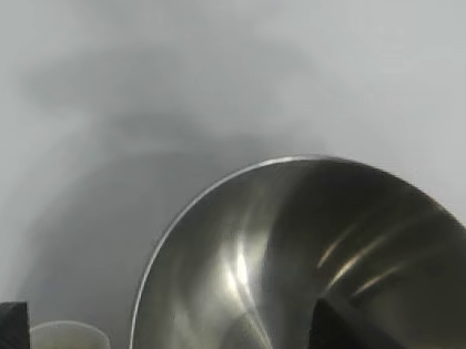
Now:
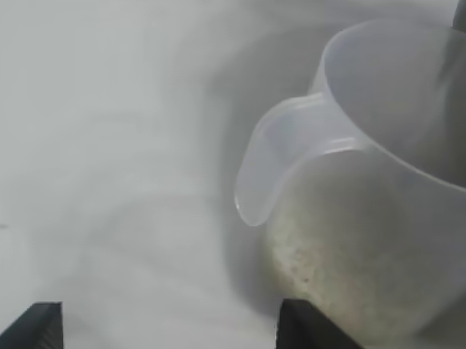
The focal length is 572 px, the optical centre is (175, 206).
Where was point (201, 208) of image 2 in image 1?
out of view
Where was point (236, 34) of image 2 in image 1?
[60, 164]
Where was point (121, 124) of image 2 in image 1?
out of view
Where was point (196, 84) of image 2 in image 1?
[7, 222]
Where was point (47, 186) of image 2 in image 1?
out of view
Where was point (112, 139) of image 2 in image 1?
out of view
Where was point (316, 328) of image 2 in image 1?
on the gripper
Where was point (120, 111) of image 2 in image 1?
out of view
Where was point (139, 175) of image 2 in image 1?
out of view
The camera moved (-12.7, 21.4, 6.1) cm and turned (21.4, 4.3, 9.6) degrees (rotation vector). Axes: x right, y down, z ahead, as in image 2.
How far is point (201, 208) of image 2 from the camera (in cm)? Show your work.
Match in image 1: out of view, so can't triangulate
Depth by eye ≈ 21.0 cm
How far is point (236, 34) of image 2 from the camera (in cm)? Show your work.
Match in image 1: (60, 164)
Lens distortion: small
With the camera's turn undone = (60, 164) rotated by (-21.4, -4.3, -9.6) degrees = (20, 409)
Shift in y = 409 - 34 = 375 px
Pixels from centre = 409 - 206 = 203 px
Depth = (focal length · move down - pixels from centre · move ahead) / shift = (572 · 21.4 - 203 · 6.1) / 375 = (12240.8 - 1238.3) / 375 = 11002.5 / 375 = 29.3 cm
